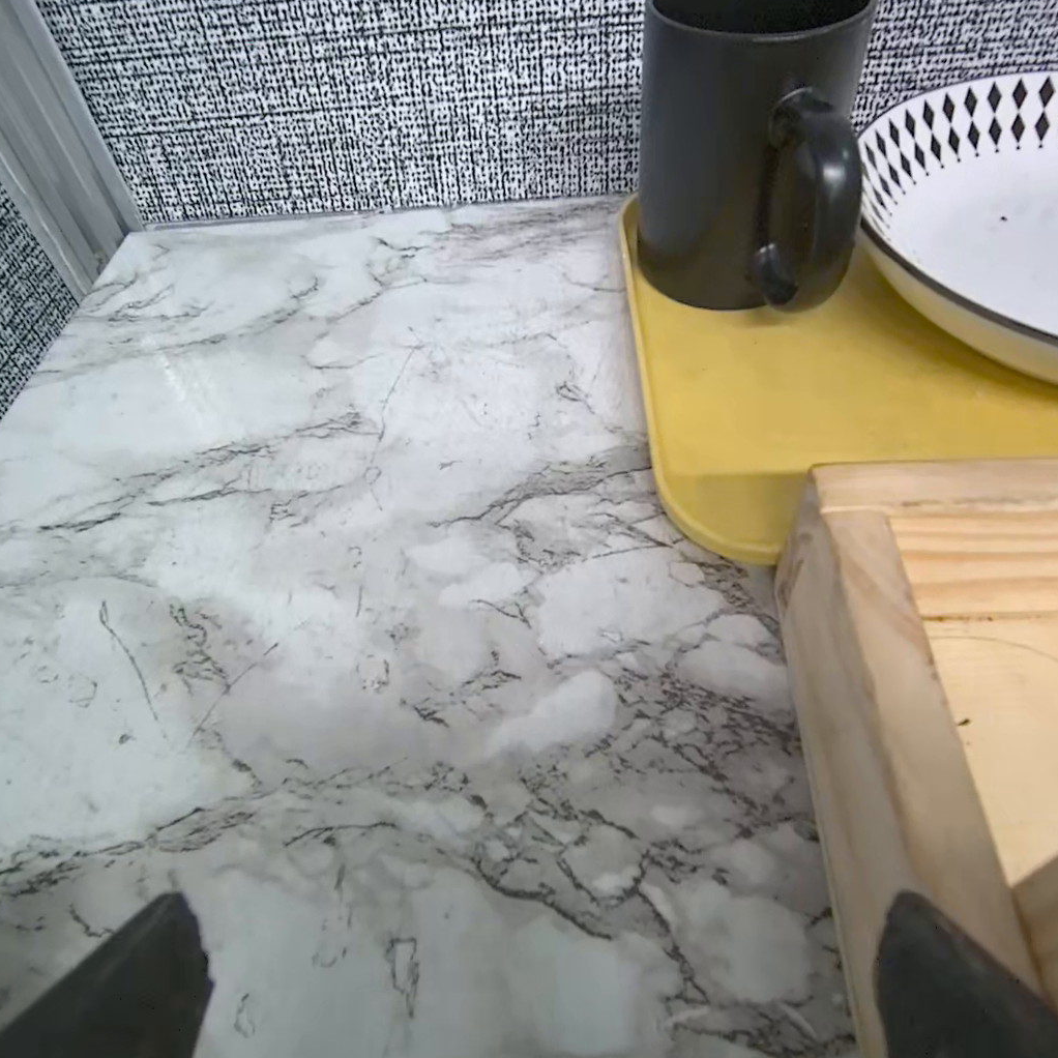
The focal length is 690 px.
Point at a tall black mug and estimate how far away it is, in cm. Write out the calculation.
Location: (747, 134)
Opposite edges: (640, 126), (856, 141)
Apparent span = sqrt((856 - 640)**2 + (141 - 126)**2) = 217 px
Actual span ~ 8.0 cm
Distance from the camera = focal length * actual span / apparent span = 690 * 8.0 / 217 = 25.4 cm
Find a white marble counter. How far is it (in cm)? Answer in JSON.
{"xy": [261, 542], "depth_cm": 23.9}
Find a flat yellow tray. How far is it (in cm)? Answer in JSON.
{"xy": [722, 413], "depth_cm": 25.1}
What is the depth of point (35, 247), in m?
0.397
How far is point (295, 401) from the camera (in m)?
0.282
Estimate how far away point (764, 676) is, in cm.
19.6
